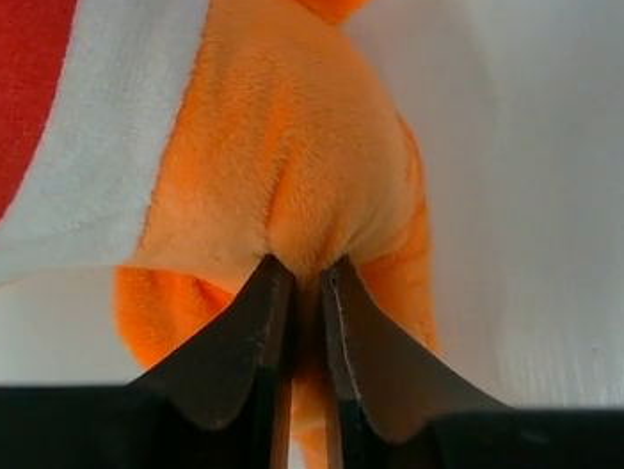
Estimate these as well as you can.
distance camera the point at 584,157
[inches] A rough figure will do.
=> Depth: 6 in.
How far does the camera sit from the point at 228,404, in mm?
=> Looks like 73 mm.
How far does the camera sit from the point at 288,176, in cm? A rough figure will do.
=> Roughly 13 cm.
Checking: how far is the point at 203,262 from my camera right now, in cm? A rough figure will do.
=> Estimated at 13 cm.
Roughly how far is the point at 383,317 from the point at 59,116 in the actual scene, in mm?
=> Estimated: 62 mm.
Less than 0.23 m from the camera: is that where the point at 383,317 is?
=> yes
